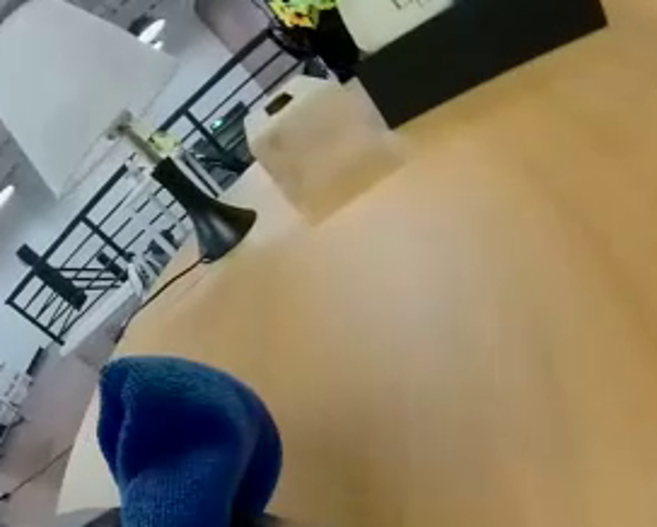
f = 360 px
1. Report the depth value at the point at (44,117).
0.284m
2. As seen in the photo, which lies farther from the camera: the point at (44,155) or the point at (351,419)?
the point at (44,155)
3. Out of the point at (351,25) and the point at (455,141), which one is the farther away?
the point at (351,25)
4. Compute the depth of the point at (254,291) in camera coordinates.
0.337m
